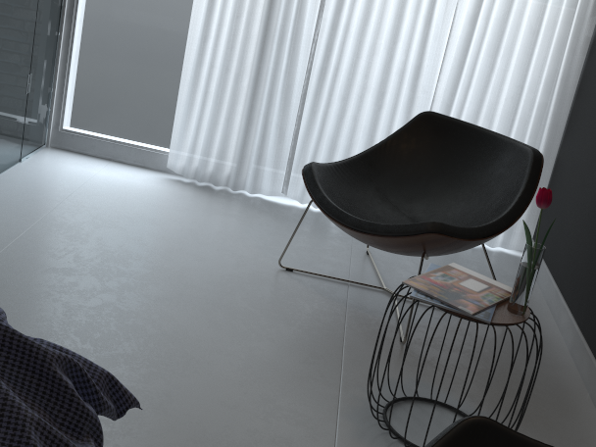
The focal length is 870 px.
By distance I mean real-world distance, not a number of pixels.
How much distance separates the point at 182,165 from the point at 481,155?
1.55 meters

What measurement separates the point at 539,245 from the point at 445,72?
1884mm

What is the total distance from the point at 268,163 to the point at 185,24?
2.66 feet

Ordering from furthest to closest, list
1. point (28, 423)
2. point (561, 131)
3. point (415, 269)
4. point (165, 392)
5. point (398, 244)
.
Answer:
point (561, 131) > point (415, 269) > point (398, 244) > point (165, 392) > point (28, 423)

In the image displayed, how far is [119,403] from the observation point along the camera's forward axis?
1.62 meters

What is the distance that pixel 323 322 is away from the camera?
10.4 ft

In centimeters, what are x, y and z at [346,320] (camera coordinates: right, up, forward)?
(18, -35, 323)

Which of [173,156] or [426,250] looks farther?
[173,156]

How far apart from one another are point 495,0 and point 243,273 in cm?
175

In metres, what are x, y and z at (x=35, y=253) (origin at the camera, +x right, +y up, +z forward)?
(-0.98, -0.11, 3.20)

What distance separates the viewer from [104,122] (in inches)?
176

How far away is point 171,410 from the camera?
7.94 ft

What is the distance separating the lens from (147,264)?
332 centimetres

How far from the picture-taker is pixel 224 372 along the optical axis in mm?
2681

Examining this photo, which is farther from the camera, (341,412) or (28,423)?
(341,412)

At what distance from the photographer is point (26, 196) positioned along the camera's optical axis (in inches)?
147

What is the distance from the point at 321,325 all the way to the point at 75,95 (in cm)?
208

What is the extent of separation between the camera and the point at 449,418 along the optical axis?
272 centimetres

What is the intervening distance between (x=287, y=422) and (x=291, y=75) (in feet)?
6.92

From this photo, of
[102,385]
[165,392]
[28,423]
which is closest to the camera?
[28,423]

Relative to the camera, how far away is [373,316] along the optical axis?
331cm

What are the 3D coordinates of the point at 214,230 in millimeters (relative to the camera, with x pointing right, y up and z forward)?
(-370, -32, 3808)

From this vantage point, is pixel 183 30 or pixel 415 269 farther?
pixel 183 30
